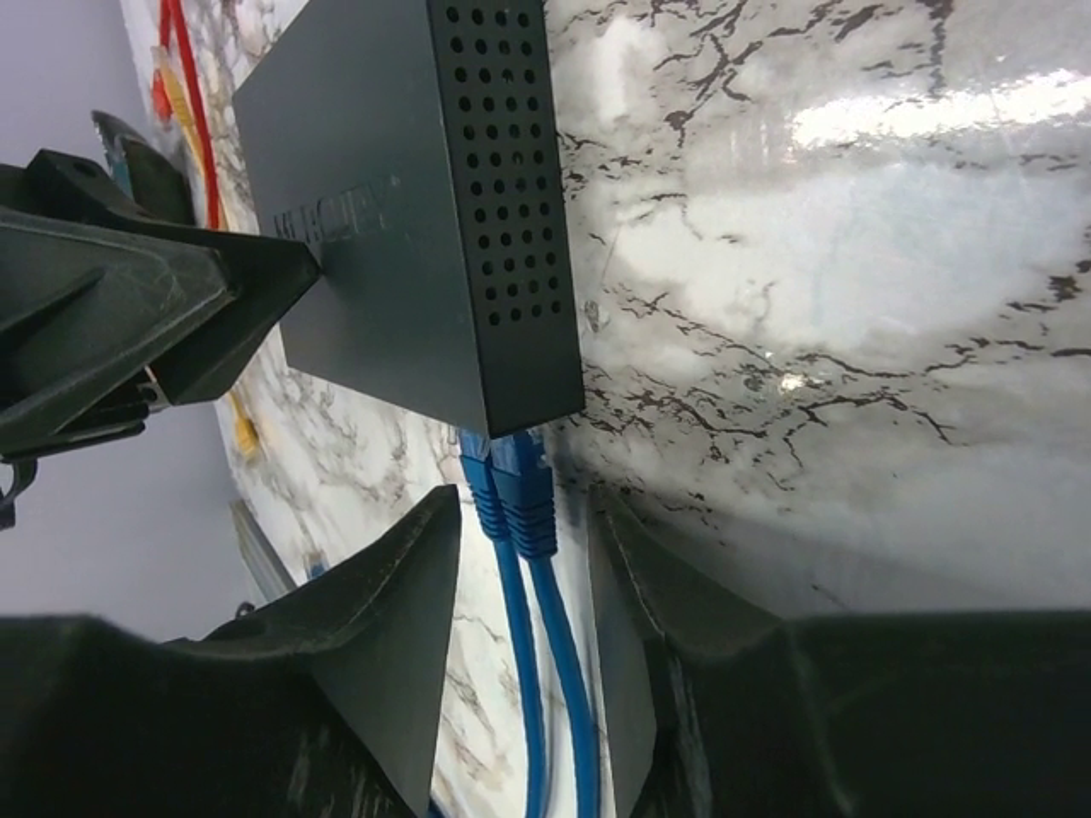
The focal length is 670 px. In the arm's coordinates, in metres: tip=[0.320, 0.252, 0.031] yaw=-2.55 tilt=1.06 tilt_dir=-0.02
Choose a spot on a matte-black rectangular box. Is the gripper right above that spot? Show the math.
Matte-black rectangular box: at (396, 118)
Where the gripper would land: (530, 498)
Offset right in the picture ≈ -0.024 m
Offset up in the picture ≈ 0.080 m
Picture right, in the arm's axes = (cos(yaw), sin(yaw)) = (cos(-2.55), sin(-2.55)) = (-0.830, -0.558)
Picture up, in the arm's axes = (-sin(yaw), cos(yaw)) = (0.558, -0.830)
Move = offset right × picture right + offset up × picture up = -0.024 × (-0.830, -0.558) + 0.080 × (0.558, -0.830) = (0.065, -0.053) m
Target = tip + move = (0.320, 0.252) + (0.065, -0.053) = (0.385, 0.199) m
Length of the move = √(0.065² + (-0.053)²) = 0.084 m
Lined up (within 0.02 m)? 0.084 ≥ 0.02, so no
